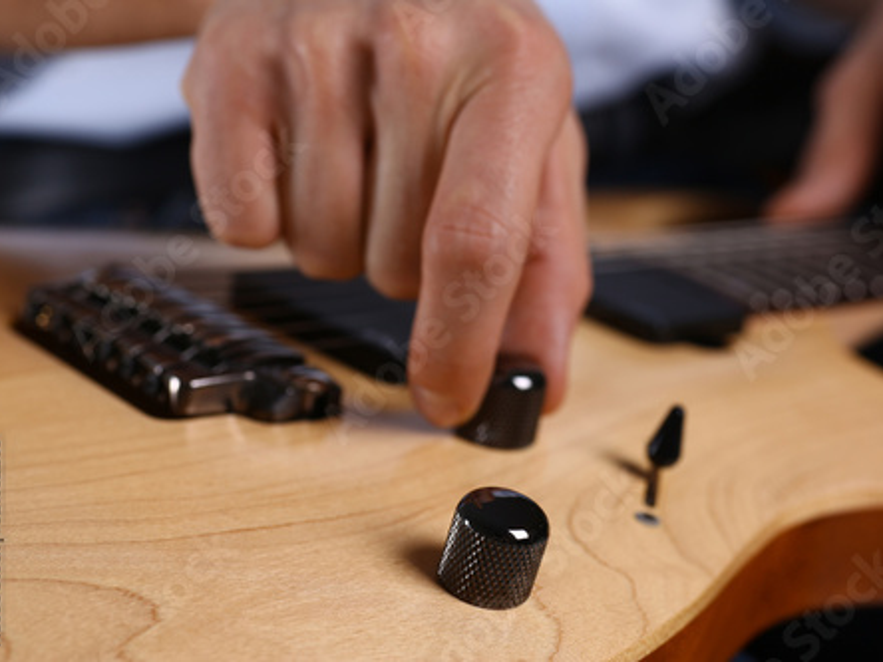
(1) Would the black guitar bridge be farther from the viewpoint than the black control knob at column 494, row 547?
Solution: yep
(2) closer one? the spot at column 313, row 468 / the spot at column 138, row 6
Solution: the spot at column 313, row 468
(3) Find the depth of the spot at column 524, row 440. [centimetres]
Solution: around 32.6 cm
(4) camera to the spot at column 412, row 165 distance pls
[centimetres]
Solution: around 33.1 cm
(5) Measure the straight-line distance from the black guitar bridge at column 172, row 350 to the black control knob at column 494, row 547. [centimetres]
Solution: around 9.5 cm
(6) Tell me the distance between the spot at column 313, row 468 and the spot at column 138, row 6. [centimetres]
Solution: around 15.0 cm
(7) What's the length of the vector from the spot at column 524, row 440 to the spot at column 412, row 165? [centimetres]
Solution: around 6.5 cm
